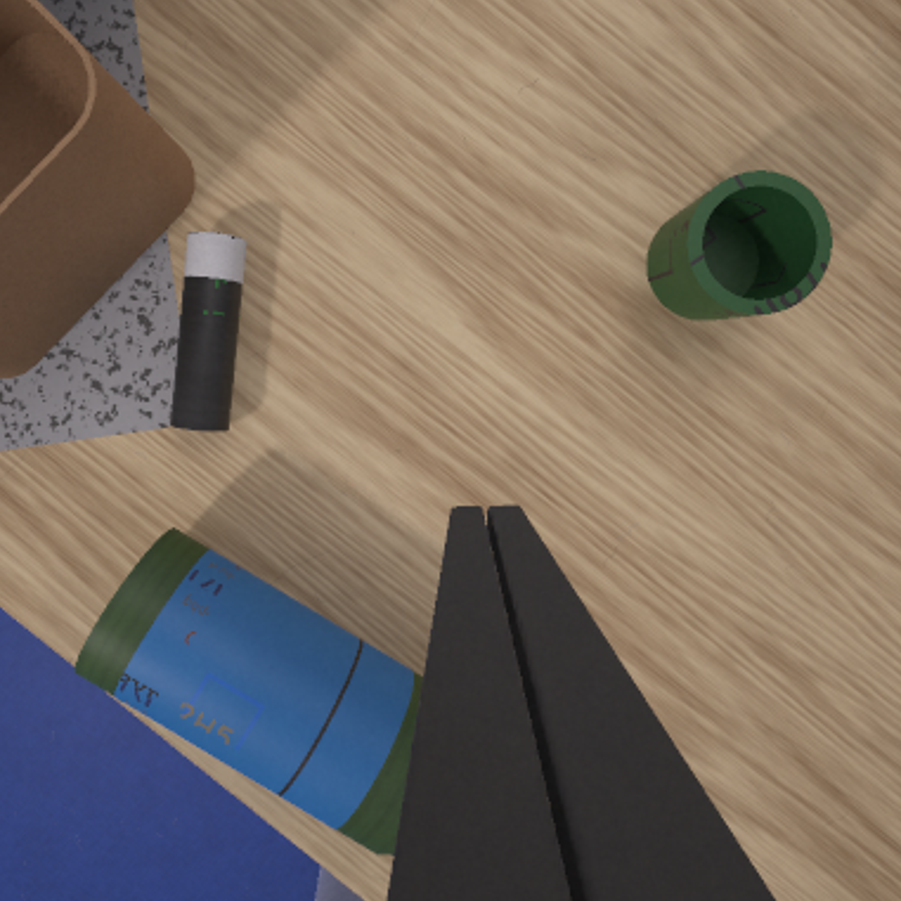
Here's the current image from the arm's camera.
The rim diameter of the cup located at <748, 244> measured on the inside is 36 mm.
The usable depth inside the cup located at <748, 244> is 35 mm.
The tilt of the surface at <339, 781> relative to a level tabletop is 6 deg.
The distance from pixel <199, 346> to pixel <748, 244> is 200 mm.
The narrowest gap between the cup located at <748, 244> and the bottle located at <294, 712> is 158 mm.
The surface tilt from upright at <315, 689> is 54 deg.
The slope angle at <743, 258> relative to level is 1 deg.
